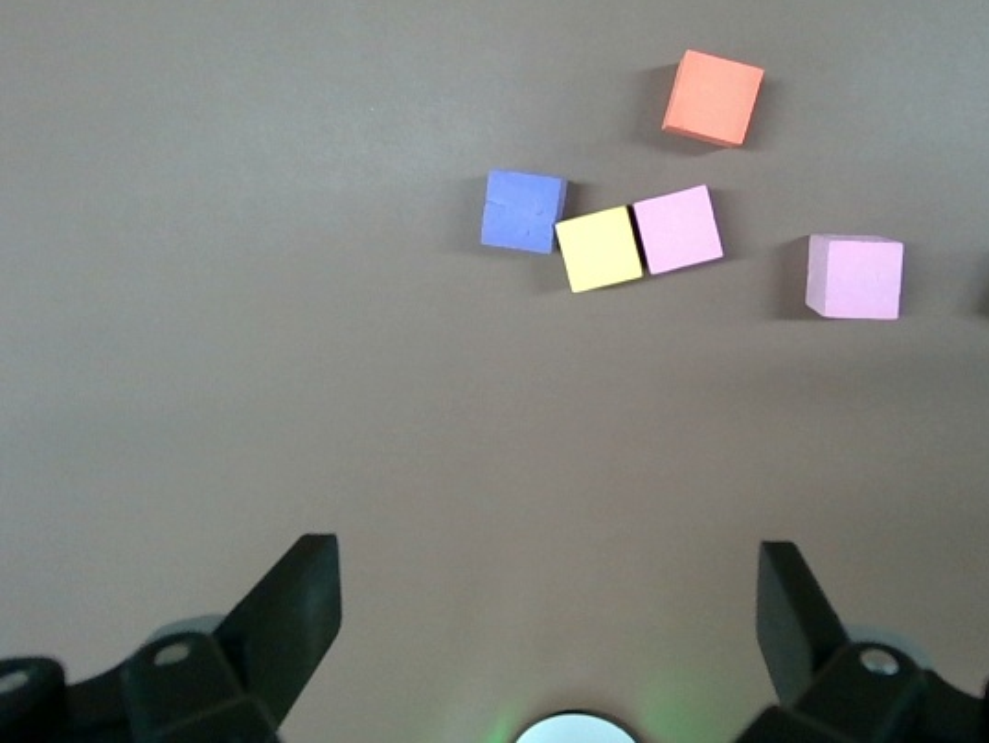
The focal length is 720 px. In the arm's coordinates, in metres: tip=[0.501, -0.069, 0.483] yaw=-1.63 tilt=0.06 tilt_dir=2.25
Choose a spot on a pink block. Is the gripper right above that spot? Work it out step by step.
Pink block: pixel (675, 223)
Where the gripper would land: (609, 307)
Offset right in the picture ≈ 0.056 m
Offset up in the picture ≈ 0.075 m
Picture right, in the arm's axes = (cos(yaw), sin(yaw)) = (cos(-1.63), sin(-1.63)) = (-0.059, -0.998)
Picture up, in the arm's axes = (-sin(yaw), cos(yaw)) = (0.998, -0.059)
Move = offset right × picture right + offset up × picture up = 0.056 × (-0.059, -0.998) + 0.075 × (0.998, -0.059) = (0.072, -0.060) m
Target = tip + move = (0.501, -0.069) + (0.072, -0.060) = (0.573, -0.129) m
Length of the move = √(0.072² + (-0.060)²) = 0.094 m
Lined up (within 0.02 m)? 0.094 ≥ 0.02, so no
